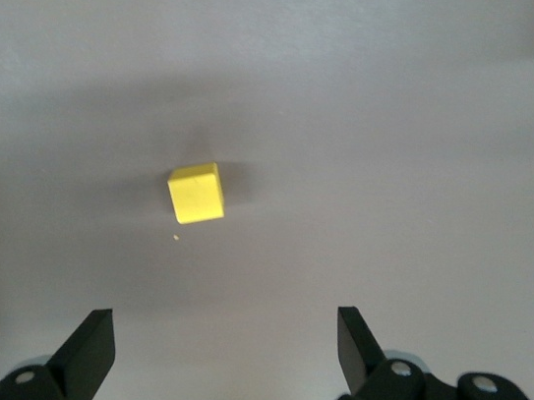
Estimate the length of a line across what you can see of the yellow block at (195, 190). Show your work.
True size ≈ 6.5 cm
Endpoints: (191, 165), (201, 221)
Size in pixels = sqrt((201 - 191)^2 + (221 - 165)^2) = 57 px
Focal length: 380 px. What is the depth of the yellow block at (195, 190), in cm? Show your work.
Depth = focal length * true size / size in pixels = 380 * 6.5 / 57 = 43.3 cm
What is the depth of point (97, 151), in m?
0.434
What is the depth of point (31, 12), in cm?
38.8
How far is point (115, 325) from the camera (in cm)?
50.5
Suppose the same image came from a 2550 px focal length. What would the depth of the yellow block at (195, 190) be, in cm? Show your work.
Depth = focal length * true size / size in pixels = 2550 * 6.5 / 57 = 290.8 cm
